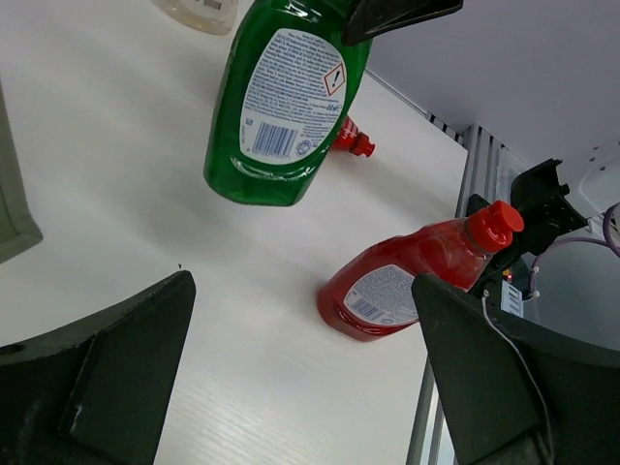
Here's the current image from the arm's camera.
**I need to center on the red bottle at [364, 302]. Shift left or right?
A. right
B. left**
A

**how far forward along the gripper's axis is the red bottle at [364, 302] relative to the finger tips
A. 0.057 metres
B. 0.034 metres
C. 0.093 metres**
C

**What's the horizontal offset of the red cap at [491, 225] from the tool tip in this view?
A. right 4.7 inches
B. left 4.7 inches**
A

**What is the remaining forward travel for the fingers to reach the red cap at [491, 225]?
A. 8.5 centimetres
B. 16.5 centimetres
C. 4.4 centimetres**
A

